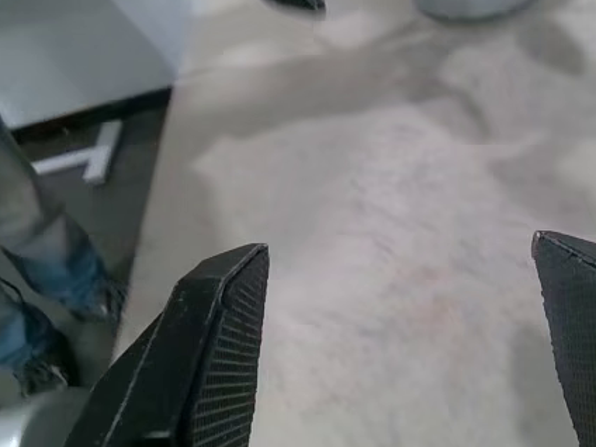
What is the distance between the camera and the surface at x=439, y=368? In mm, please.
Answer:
about 188 mm
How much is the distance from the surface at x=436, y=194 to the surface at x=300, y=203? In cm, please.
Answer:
about 6.4 cm
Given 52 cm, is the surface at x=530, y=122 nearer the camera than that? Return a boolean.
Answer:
true
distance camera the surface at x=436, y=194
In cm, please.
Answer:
about 24.0 cm
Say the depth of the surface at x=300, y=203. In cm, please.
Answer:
about 26.3 cm
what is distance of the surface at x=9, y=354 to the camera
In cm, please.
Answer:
about 107.9 cm
